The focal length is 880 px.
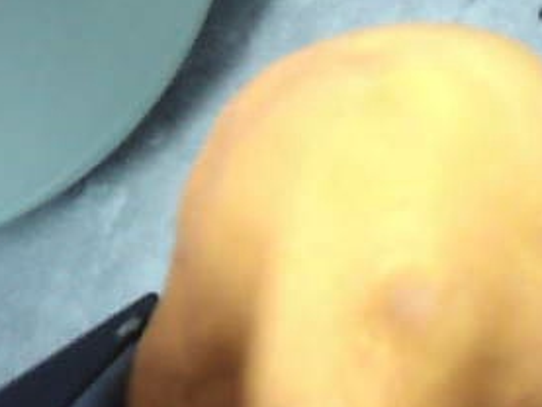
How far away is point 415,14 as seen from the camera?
0.974ft

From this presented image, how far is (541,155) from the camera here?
0.093m

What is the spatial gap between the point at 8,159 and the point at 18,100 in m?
0.025

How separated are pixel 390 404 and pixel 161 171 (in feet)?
0.808

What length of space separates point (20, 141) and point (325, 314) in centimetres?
19.7

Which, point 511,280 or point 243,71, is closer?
point 511,280

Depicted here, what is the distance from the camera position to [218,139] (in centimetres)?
10.5

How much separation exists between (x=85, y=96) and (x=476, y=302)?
0.660 ft

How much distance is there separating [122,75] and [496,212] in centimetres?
20.0

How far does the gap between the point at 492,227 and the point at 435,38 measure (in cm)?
2.8

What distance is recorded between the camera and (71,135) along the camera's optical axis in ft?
0.907

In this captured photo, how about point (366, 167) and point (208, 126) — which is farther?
point (208, 126)

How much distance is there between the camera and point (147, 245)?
12.52 inches

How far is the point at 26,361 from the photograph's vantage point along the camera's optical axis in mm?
327

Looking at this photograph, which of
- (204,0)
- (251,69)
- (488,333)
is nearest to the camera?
(488,333)

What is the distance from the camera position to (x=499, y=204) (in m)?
0.088

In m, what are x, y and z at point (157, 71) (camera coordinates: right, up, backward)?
(-0.036, 0.042, -0.285)

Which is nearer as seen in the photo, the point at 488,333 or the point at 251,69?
the point at 488,333

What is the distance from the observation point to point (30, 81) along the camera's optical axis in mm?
246

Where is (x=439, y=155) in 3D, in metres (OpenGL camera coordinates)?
(0.017, 0.005, -0.089)

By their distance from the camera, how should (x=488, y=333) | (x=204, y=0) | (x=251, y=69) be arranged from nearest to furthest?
1. (x=488, y=333)
2. (x=204, y=0)
3. (x=251, y=69)

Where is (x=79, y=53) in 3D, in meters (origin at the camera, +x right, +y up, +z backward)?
(-0.053, 0.042, -0.251)

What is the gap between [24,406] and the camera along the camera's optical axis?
99 millimetres
